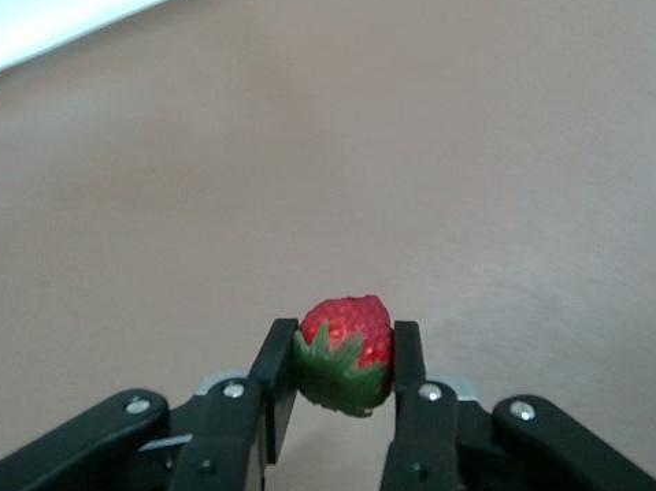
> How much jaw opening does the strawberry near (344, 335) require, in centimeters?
I'd say 2.6 centimeters.
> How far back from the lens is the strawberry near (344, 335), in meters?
Approximately 0.140 meters.
